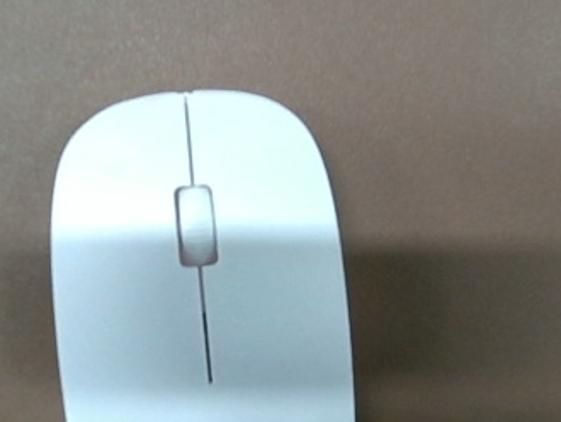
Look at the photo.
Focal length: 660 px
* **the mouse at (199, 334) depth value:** 0.132 m.
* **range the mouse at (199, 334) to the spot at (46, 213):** 0.044 m.
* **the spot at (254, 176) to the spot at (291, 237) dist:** 0.015 m.
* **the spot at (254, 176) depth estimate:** 0.136 m.
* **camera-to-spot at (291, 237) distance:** 0.135 m.
